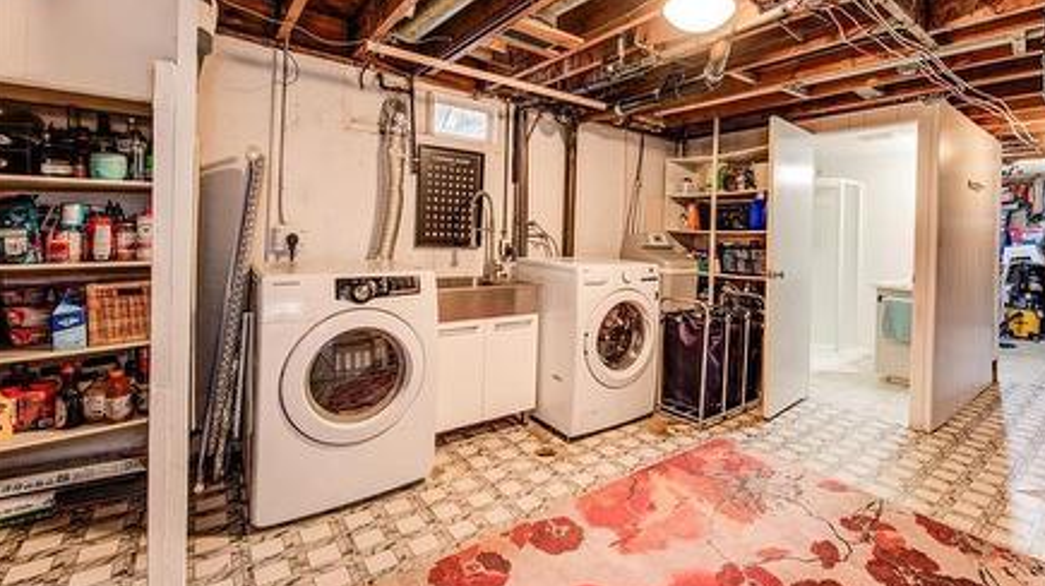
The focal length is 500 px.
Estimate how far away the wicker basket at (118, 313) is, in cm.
182.8
